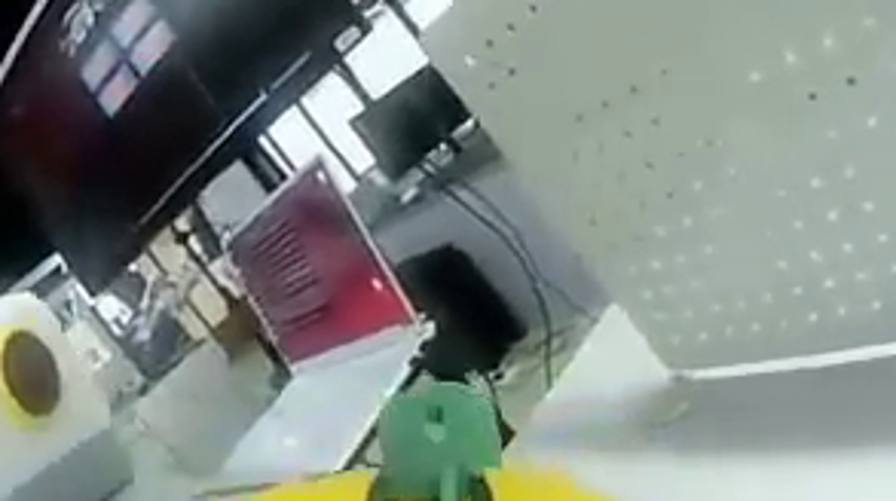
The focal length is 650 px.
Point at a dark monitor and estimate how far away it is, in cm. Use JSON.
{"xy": [423, 108], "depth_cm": 302.0}
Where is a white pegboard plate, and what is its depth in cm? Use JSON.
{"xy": [839, 90], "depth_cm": 29.5}
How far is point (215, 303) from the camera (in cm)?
457.0
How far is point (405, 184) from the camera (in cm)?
315.1
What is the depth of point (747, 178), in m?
0.369
